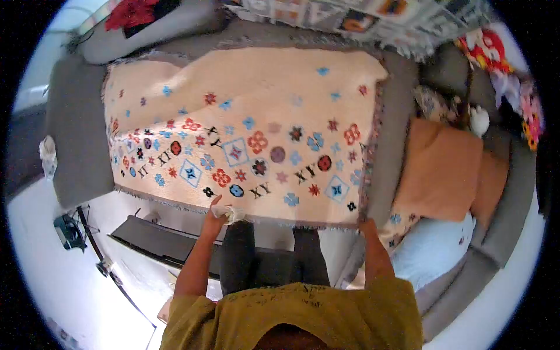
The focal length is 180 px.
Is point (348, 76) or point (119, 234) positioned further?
point (119, 234)

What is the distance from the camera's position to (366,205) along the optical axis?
2.069ft

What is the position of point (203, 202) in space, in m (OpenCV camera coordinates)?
(-0.297, 0.108, 0.674)

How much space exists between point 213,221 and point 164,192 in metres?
0.353

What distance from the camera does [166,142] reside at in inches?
22.17

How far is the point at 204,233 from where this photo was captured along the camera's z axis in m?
0.472

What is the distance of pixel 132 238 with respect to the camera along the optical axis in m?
1.017

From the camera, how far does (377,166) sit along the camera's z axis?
1.897 feet

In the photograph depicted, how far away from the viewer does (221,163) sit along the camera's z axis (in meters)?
0.584

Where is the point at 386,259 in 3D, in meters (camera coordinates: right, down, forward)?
(0.313, 0.242, 0.405)

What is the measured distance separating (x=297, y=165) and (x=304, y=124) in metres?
0.135

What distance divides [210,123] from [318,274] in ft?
2.129

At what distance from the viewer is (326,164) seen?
1.870 feet

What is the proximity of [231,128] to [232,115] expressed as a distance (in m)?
0.042

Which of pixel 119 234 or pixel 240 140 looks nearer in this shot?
pixel 240 140

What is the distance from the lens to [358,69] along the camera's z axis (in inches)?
18.39

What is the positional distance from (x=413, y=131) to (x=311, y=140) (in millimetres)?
429

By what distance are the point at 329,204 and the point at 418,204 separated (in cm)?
45.6

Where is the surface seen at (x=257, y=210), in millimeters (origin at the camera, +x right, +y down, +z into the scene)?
(-76, 130, 651)

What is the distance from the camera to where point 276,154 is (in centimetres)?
56.5
